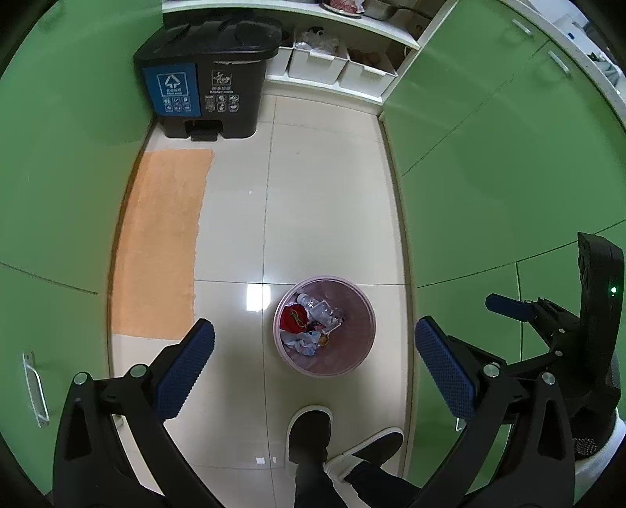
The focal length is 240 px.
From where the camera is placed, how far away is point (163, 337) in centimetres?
54.2

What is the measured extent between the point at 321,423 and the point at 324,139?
954mm

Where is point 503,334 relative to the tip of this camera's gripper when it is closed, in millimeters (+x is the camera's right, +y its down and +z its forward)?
(407, 139, 239)

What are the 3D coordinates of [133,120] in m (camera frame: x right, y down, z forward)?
(-0.557, -0.412, 0.506)

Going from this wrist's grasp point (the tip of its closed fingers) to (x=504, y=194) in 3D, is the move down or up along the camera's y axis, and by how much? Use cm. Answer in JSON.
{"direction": "up", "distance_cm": 16.2}

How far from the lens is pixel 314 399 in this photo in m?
0.60

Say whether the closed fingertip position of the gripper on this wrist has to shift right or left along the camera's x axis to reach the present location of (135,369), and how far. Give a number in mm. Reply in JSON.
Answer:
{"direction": "left", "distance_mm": 64}

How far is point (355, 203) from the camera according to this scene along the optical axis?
31.35 inches

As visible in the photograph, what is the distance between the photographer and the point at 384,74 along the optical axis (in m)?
0.74

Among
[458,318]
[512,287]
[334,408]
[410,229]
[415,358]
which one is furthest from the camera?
[410,229]

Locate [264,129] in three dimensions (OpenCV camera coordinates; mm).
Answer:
(-175, -454, 789)

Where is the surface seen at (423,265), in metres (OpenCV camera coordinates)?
(0.339, 0.037, 0.677)

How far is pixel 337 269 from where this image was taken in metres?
0.72

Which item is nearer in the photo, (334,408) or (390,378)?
(334,408)

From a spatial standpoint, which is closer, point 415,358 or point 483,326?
point 483,326

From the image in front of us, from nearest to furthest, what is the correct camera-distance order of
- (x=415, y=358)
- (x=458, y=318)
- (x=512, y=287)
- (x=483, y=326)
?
(x=512, y=287), (x=483, y=326), (x=458, y=318), (x=415, y=358)

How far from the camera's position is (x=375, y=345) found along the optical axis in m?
0.69

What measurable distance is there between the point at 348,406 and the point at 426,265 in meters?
0.49

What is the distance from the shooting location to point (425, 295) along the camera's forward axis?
0.66m

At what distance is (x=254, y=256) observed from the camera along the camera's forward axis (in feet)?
2.19

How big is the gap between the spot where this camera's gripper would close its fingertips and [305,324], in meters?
0.47

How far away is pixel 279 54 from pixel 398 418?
4.483 ft

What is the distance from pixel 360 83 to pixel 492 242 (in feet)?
2.65

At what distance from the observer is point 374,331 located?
471 millimetres

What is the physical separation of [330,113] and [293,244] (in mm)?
603

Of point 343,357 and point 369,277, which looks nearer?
point 343,357

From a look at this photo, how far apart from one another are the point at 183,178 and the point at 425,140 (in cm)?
78.8
